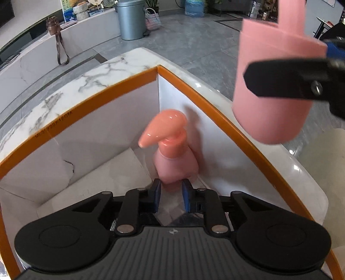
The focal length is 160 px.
What's the difference between how far the spot at pixel [89, 179] is and how far the spot at pixel [92, 114] is from the camera? In cm, please.
Answer: 3.7
distance camera the orange-edged box at [120, 90]
In cm, please.
Answer: 12.1
What's the depth to the spot at pixel [232, 22]? In cm, please.
Answer: 161.0
Please determine how far apart the spot at pixel [40, 187] and the spot at pixel [219, 30] are. In cm, please.
Answer: 190.2
What's the distance to the spot at pixel [134, 153] from the camera position? In cm, please.
Answer: 17.6
